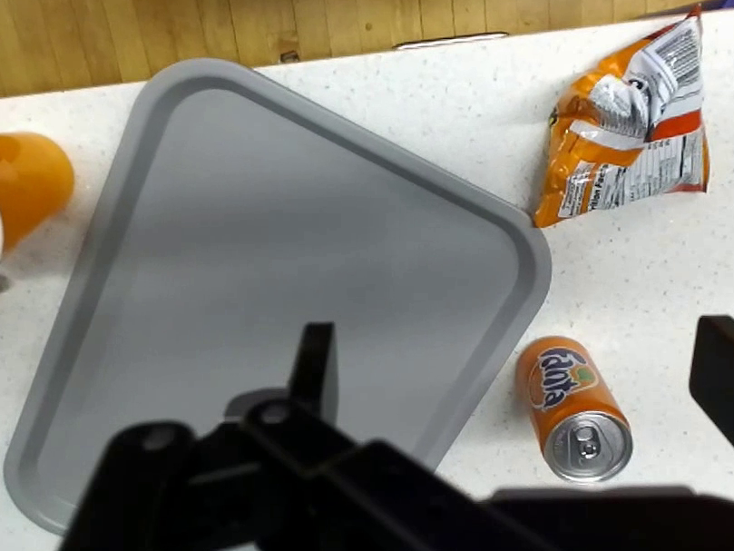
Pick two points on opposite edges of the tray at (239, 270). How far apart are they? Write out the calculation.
Actual size ≈ 30.5 cm
Edges: (73, 272), (469, 417)
Size in pixels = √((469 − 73)² + (417 − 272)²) = 422 px
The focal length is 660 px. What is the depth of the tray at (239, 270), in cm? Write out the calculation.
Distance = focal length × actual size / size in pixels = 660 × 30.5 / 422 = 47.7 cm
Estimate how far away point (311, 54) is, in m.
1.253
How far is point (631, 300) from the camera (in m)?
0.485
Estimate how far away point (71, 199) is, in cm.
46.6
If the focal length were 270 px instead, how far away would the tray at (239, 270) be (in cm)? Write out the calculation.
Distance = focal length × actual size / size in pixels = 270 × 30.5 / 422 = 19.5 cm
